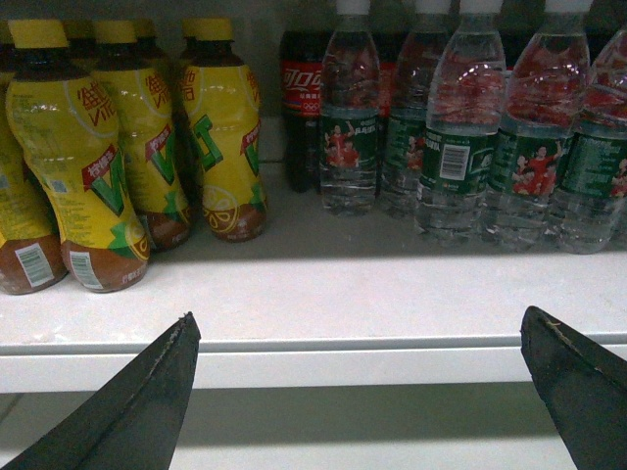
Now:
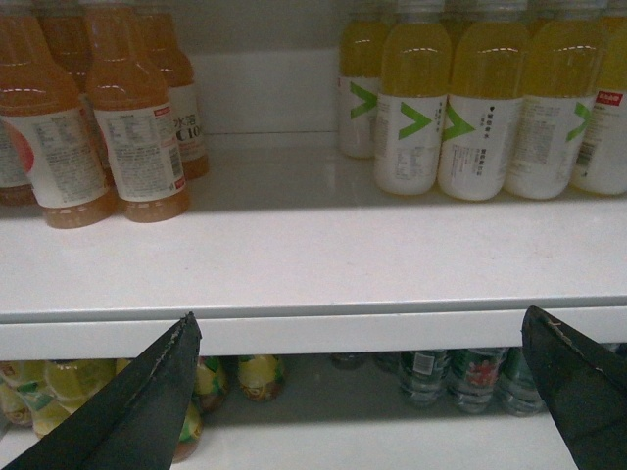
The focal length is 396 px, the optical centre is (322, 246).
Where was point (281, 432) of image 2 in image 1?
[259, 267]
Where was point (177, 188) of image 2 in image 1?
out of view
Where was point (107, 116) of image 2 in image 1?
out of view
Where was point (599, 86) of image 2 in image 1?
out of view
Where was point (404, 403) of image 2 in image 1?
[423, 245]
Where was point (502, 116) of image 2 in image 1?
out of view
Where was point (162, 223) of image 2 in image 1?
out of view
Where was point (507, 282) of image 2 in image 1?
out of view
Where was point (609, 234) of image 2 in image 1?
out of view
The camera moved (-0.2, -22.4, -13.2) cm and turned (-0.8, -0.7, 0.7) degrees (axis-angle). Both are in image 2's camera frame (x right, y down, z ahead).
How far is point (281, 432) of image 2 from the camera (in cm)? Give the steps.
In image 1: (259, 267)
Lens distortion: small
Without the rotation = (259, 267) rotated by (0.8, 0.7, -0.7) degrees = (264, 262)
Parallax in y = 262 - 432 = -170 px
Pixels from centre = 262 - 246 = 16 px
Depth = (focal length × move down - pixels from centre × move ahead) / parallax = (396 × (-22.4) - 16 × (-13.2)) / (-170) = (-8870.4 - (-211.2)) / (-170) = -8659.2 / (-170) = 50.9 cm
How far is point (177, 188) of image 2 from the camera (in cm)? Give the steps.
In image 1: out of view, so can't triangulate
Estimated depth ≈ 37.8 cm
